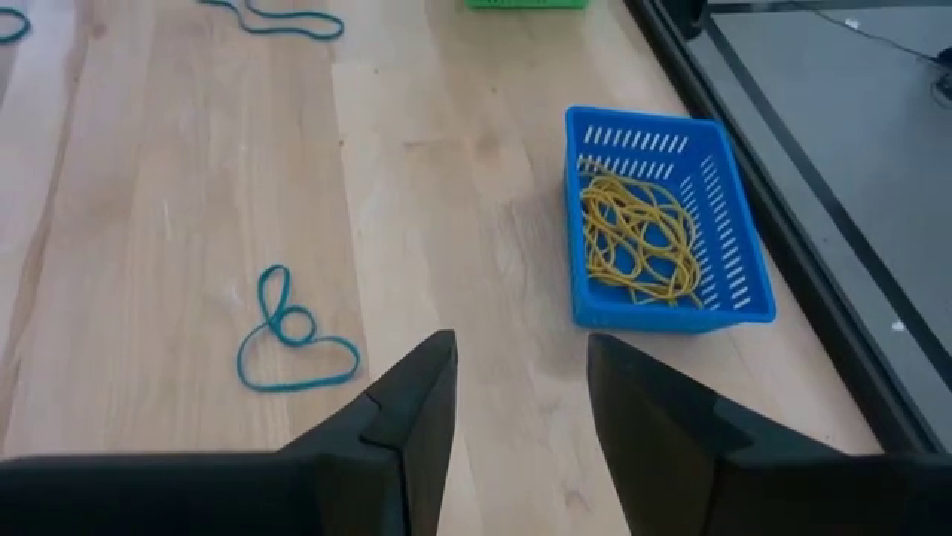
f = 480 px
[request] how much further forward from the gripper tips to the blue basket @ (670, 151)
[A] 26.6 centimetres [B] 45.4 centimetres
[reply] A
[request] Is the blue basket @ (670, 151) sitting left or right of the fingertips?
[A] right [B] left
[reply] A
